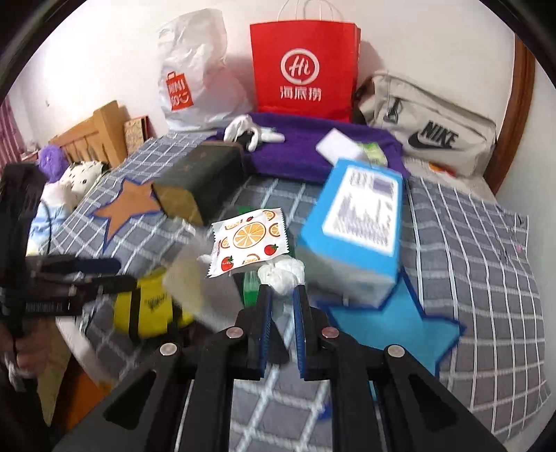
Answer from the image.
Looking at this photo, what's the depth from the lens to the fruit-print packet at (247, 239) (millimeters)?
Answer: The depth is 157 millimeters.
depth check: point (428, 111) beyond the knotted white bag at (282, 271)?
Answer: Yes.
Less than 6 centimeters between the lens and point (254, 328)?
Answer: No.
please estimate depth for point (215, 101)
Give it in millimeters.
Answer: The depth is 422 millimeters.
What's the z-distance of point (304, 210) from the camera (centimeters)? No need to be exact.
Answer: The camera is 28 centimeters from point (304, 210).
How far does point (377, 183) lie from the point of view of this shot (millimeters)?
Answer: It's roughly 218 millimeters from the lens.
